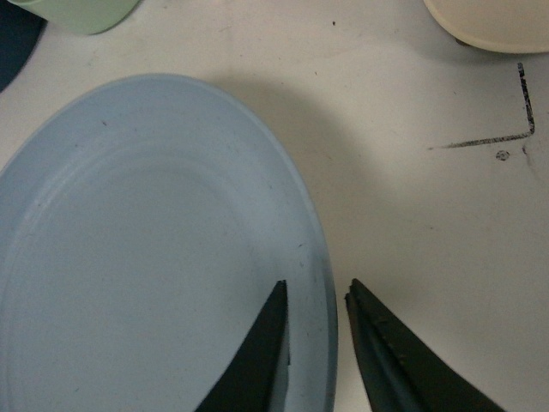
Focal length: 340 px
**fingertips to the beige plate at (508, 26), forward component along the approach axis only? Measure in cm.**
7 centimetres

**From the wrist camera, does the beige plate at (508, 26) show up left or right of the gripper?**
right

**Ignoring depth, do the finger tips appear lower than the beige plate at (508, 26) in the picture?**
yes

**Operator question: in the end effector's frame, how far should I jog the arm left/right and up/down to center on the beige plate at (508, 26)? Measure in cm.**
8 centimetres right; 7 centimetres up

